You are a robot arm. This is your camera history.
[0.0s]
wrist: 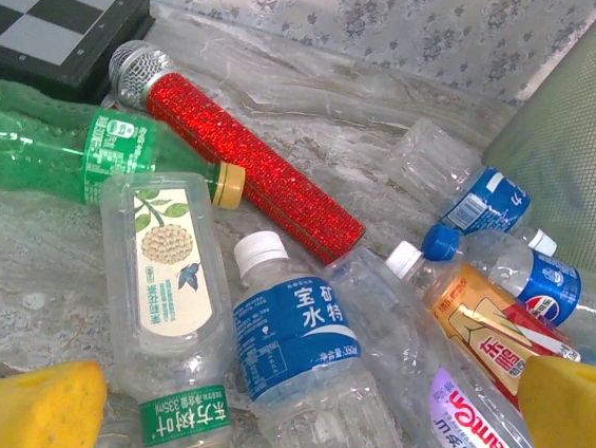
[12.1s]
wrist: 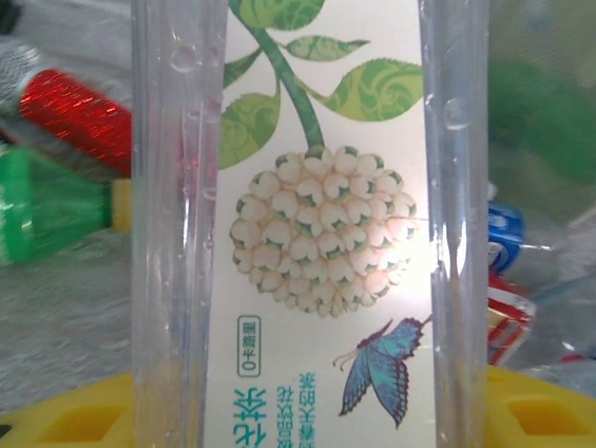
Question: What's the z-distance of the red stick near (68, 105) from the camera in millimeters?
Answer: About 257 mm

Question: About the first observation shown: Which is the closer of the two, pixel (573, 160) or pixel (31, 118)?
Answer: Pixel (31, 118)

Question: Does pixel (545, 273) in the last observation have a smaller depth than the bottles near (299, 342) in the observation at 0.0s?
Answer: No

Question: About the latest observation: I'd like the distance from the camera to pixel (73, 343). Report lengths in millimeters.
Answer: About 216 mm

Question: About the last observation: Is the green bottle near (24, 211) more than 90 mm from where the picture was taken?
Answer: Yes

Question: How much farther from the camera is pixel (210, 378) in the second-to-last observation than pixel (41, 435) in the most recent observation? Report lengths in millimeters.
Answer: 127 mm

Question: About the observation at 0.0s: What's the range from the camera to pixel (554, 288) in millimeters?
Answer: About 299 mm

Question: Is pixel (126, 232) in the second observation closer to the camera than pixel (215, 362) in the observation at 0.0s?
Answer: No

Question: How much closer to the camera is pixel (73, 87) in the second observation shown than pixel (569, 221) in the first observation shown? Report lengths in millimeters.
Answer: 79 mm

